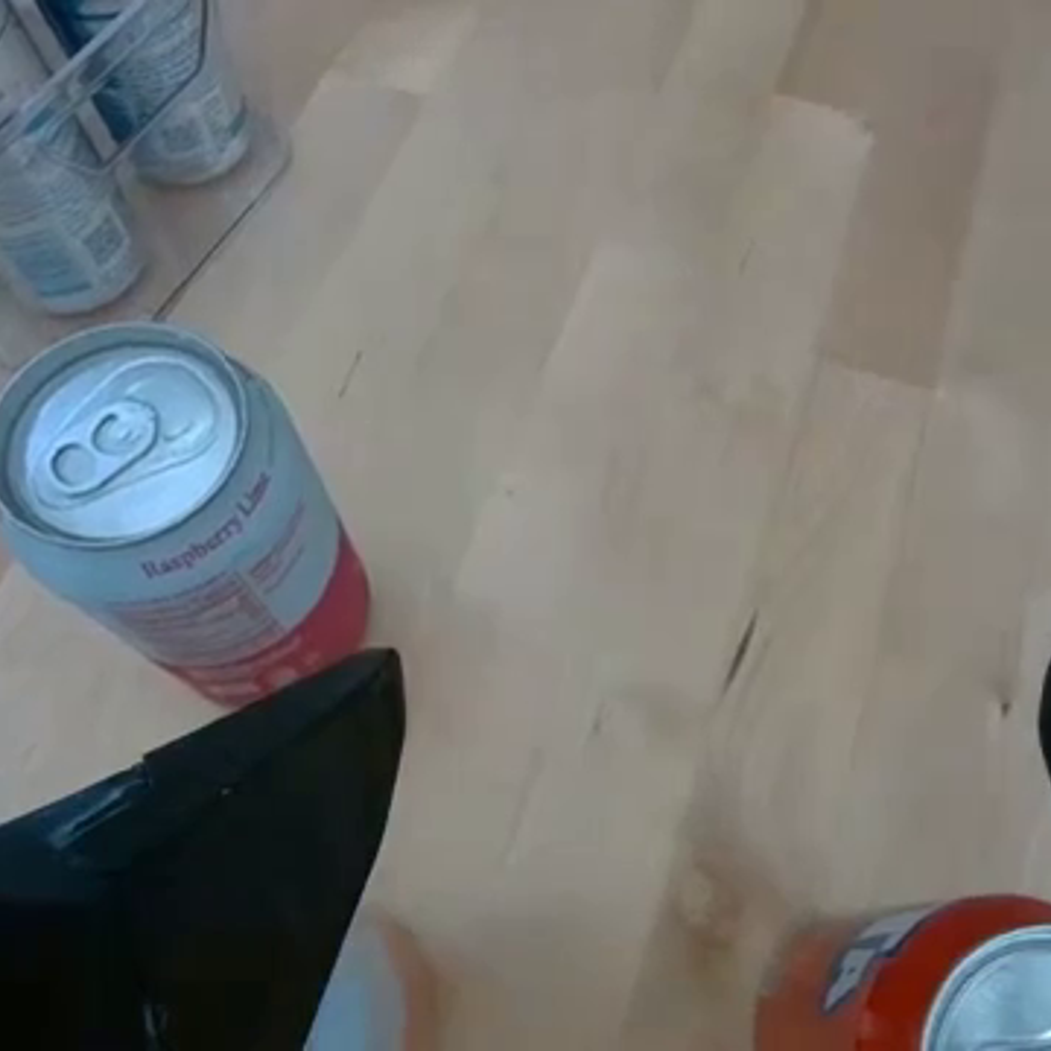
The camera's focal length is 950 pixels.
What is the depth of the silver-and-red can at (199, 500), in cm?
20.0
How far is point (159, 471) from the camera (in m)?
0.20
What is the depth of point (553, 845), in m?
0.29
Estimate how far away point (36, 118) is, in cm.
27.9
